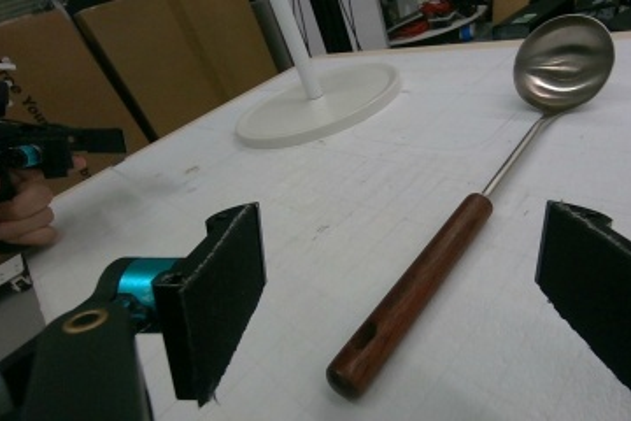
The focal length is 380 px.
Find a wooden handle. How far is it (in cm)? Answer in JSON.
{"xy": [354, 367], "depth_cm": 14.9}
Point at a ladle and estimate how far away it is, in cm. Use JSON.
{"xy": [563, 65], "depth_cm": 28.4}
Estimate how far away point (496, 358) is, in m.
0.148
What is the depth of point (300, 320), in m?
0.195
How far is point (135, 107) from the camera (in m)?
1.832
